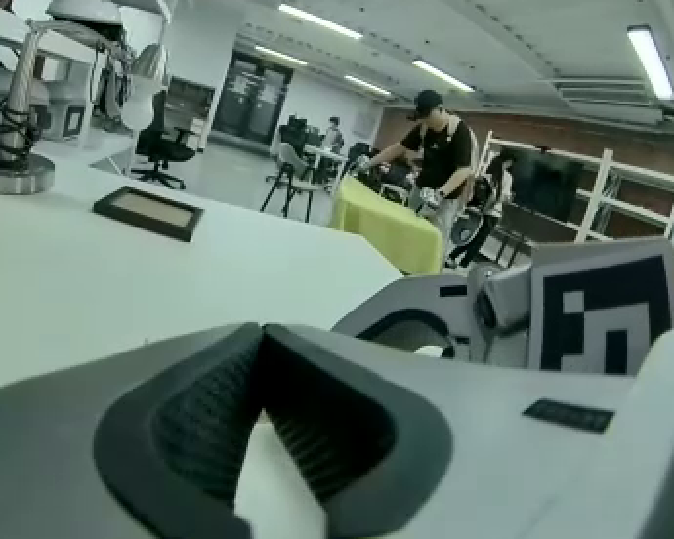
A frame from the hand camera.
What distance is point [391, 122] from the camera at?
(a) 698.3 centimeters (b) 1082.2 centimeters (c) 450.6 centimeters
c
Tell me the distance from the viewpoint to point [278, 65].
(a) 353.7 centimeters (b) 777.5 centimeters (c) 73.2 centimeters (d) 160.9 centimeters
a
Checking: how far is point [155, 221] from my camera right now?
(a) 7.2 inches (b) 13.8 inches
b
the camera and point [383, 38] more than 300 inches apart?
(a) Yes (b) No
b
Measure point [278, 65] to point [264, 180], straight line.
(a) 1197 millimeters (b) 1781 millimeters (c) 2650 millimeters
b
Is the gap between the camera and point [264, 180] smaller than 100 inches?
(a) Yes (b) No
b
